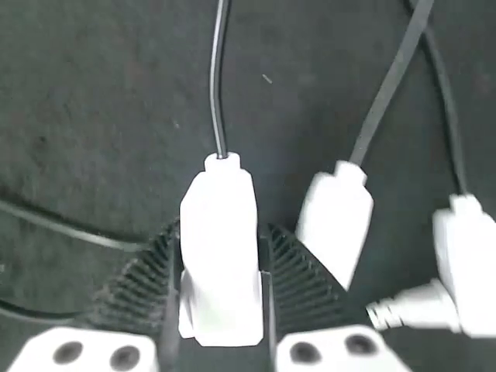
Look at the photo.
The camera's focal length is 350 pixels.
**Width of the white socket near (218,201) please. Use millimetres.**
25 mm

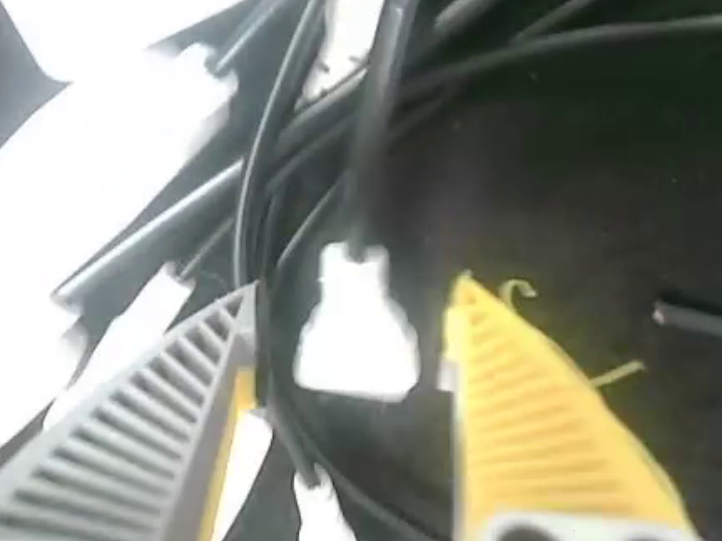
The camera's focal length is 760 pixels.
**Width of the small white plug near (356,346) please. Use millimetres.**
20 mm

